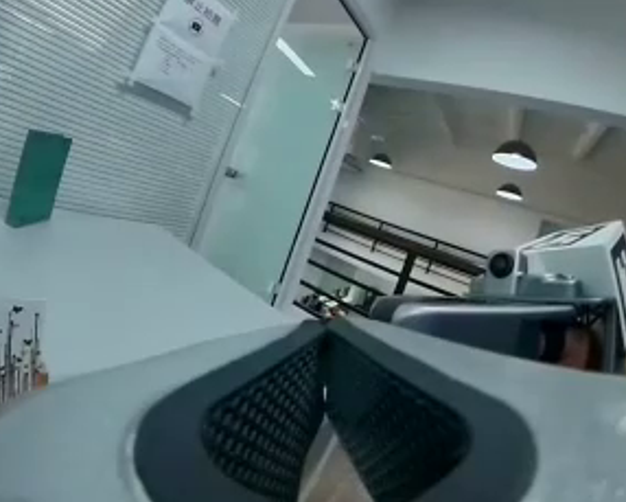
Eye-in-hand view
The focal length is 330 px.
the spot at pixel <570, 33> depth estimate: 1519 millimetres.
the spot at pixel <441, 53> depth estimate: 1968 millimetres.
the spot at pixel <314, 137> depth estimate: 2108 millimetres.
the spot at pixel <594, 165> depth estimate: 4139 millimetres.
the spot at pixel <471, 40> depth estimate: 1861 millimetres.
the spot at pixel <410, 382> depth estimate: 82 millimetres.
